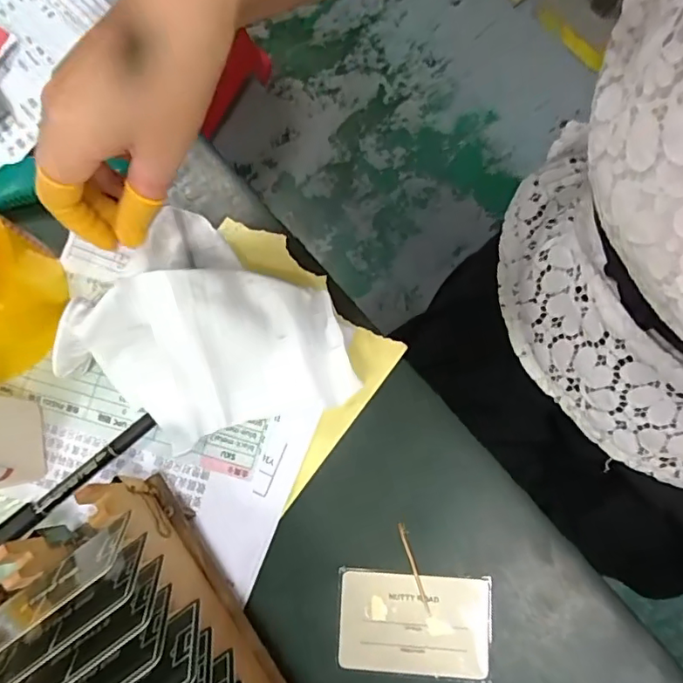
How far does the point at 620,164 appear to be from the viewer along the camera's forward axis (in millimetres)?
254

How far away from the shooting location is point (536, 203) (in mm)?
454

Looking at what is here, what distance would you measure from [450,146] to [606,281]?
35.72 inches

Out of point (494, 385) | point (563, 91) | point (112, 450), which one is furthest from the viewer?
point (563, 91)

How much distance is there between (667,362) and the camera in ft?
1.13

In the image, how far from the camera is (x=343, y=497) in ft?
1.04

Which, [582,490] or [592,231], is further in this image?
[582,490]

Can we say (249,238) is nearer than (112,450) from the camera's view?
No

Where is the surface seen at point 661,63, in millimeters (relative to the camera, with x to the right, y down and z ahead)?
(126, -108, 216)

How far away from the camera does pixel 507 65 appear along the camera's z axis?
47.98 inches

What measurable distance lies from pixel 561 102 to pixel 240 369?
3.691 feet

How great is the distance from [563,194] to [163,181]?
12.32 inches

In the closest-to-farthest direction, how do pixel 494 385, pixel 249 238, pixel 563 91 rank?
pixel 249 238
pixel 494 385
pixel 563 91

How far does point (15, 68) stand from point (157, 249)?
0.19m

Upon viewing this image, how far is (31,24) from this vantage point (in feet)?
1.41

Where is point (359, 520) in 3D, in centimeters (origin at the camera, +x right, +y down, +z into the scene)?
(1.1, 10.9, 31.3)

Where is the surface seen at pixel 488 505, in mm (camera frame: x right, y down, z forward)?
(89, 99, 309)

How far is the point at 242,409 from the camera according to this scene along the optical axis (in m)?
0.33

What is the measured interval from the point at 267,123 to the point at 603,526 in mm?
1087

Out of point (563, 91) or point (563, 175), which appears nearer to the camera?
point (563, 175)

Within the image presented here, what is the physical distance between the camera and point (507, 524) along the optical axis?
302 mm

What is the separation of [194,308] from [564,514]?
372mm

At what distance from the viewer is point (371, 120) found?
48.78 inches
